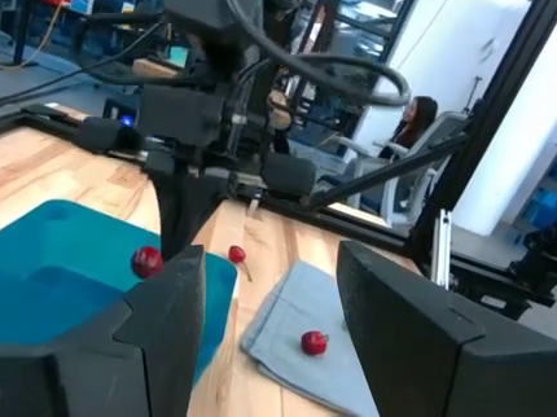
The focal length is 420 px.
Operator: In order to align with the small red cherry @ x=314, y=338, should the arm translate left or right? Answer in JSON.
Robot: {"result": "right"}
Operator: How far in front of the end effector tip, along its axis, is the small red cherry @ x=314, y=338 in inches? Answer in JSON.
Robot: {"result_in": 9.3}
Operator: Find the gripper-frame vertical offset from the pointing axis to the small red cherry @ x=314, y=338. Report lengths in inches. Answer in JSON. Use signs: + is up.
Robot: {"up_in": -8.7}
